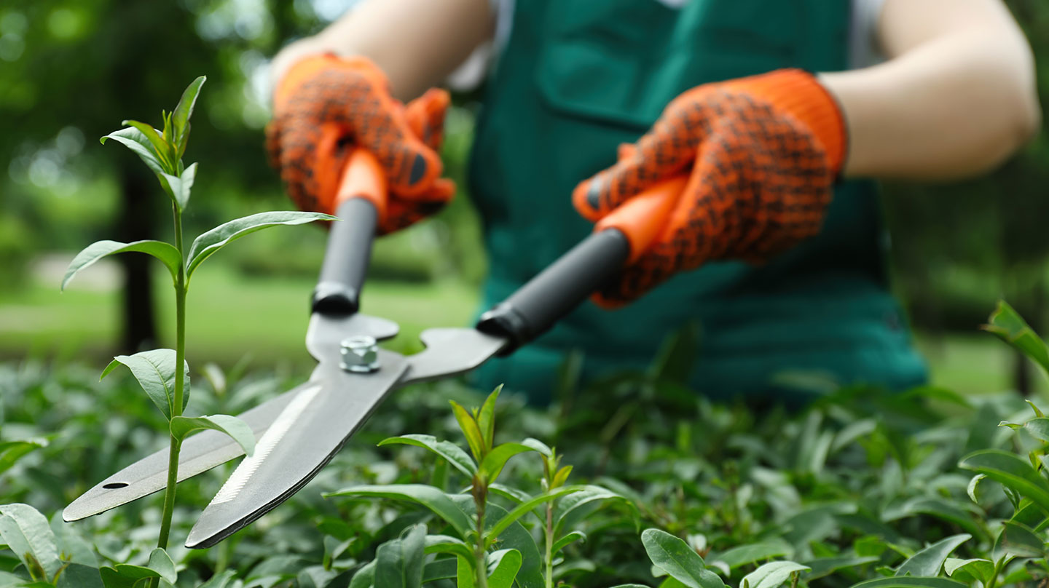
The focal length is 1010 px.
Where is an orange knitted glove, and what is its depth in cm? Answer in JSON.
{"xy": [729, 174], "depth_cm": 69.2}
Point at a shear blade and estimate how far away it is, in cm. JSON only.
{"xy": [188, 462], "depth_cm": 46.2}
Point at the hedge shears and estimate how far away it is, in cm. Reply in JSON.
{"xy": [364, 363], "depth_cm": 56.5}
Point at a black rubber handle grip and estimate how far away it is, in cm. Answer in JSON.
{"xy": [557, 289], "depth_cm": 62.0}
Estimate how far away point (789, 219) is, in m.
0.712
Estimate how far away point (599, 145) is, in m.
0.877
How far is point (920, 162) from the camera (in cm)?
79.4
